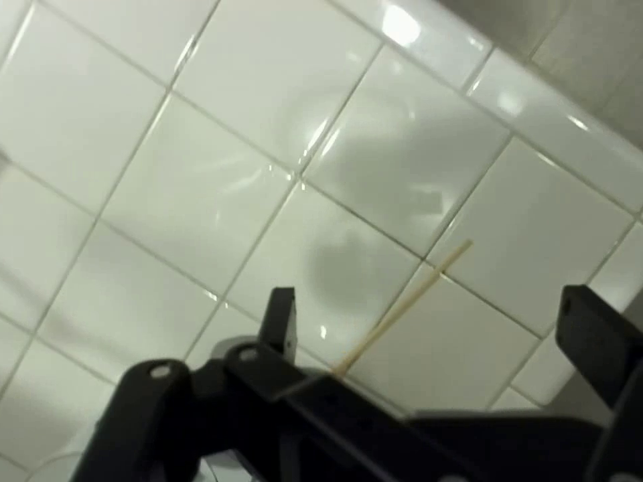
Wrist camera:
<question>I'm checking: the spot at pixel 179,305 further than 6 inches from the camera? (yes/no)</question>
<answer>Yes.</answer>
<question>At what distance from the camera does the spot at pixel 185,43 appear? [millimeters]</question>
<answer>351 millimeters.</answer>
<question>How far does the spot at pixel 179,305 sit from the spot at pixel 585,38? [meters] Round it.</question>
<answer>1.22 meters.</answer>
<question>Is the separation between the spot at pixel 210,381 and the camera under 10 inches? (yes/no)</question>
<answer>Yes.</answer>
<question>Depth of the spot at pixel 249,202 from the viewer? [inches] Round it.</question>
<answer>14 inches.</answer>
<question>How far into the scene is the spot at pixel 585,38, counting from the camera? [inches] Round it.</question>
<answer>47 inches.</answer>
